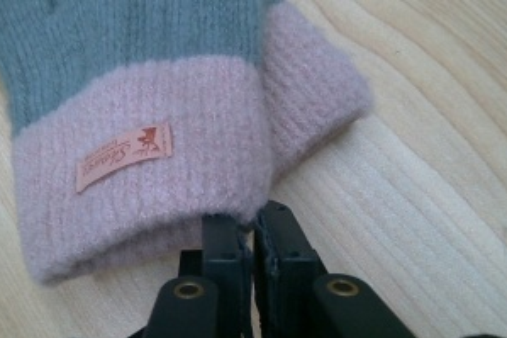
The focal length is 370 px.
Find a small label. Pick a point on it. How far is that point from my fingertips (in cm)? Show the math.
Where the fingertips would meet: at (242, 225), depth ≈ 11.2 cm
Small label: at (143, 145), depth ≈ 11.2 cm
Forward = object depth - fingertip depth = 11.2 - 11.2 = 0.0 cm
Right of the fingertips ≈ -3.0 cm
Down from the fingertips ≈ -2.4 cm
Distance = sqrt(forward^2 + right^2 + down^2) = sqrt(0.0^2 + (-3.0)^2 + (-2.4)^2) = 3.8 cm
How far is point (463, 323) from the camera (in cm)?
12.2
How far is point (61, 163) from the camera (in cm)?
12.2
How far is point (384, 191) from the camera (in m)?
0.132
